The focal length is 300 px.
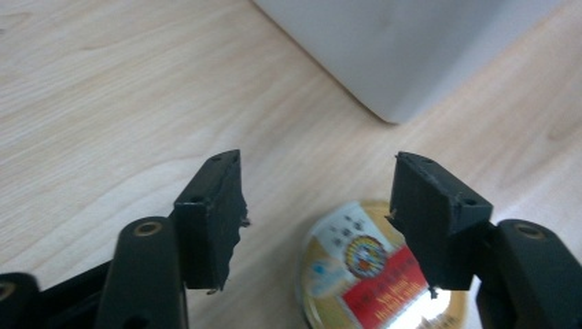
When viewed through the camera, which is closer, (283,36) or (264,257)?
(264,257)

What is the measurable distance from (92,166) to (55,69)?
7.5cm

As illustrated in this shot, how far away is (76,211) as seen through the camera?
5.99 inches

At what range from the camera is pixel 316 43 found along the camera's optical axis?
0.17m

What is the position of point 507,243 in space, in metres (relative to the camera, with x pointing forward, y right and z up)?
(0.064, 0.047, -0.017)

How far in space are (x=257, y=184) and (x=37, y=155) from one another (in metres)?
0.12

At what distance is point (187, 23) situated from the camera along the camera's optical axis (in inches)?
7.92

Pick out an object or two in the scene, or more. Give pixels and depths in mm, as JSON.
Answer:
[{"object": "round gold-lidded tin", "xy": [380, 270], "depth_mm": 124}]

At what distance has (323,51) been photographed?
173 mm

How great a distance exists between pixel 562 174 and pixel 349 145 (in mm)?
123

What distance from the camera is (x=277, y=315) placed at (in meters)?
0.14

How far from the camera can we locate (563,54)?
0.668ft

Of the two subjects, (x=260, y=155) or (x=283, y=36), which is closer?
(x=260, y=155)

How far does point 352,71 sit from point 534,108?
0.12 m

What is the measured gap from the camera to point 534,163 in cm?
17.2

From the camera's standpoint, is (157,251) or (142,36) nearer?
(157,251)

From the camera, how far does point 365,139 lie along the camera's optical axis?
0.571 feet

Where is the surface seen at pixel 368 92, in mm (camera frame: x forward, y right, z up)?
(163, 42, 40)
